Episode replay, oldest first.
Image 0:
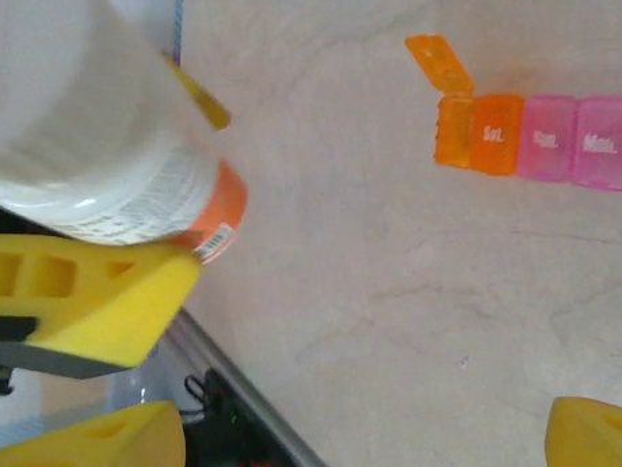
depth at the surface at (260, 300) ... 54.9 cm
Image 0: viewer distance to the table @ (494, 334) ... 30.1 cm
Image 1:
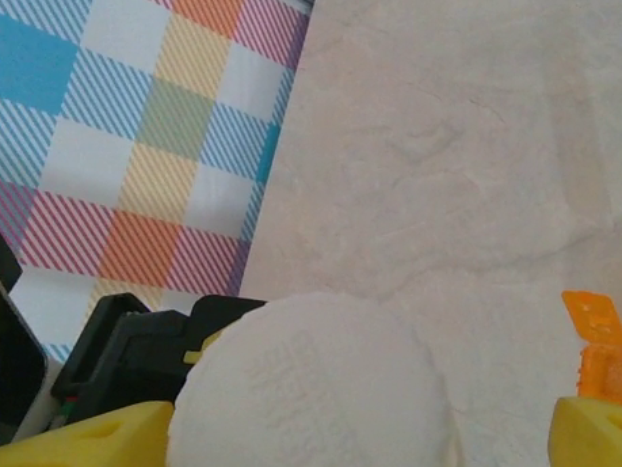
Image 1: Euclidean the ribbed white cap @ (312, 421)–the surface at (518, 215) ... 34.5 cm
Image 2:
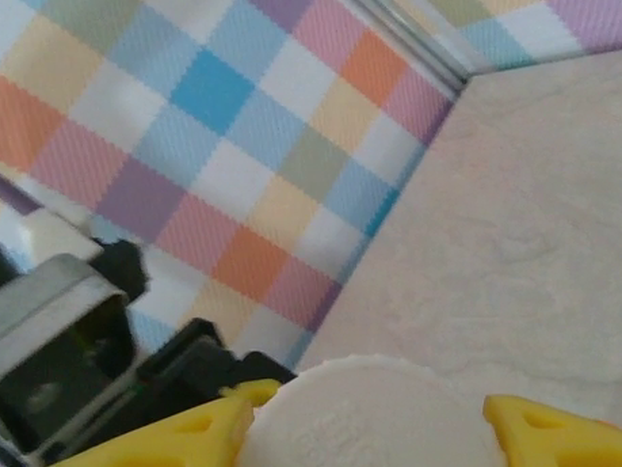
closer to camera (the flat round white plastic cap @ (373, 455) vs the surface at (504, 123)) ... the flat round white plastic cap @ (373, 455)
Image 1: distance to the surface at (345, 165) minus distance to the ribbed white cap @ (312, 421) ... 51.0 cm
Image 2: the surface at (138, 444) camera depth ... 7.7 cm
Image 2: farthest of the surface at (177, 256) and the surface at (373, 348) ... the surface at (177, 256)
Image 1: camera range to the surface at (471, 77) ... 45.4 cm
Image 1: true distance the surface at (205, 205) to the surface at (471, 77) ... 42.5 cm
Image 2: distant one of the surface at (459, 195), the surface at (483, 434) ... the surface at (459, 195)
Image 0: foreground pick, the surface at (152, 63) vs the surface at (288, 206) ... the surface at (152, 63)
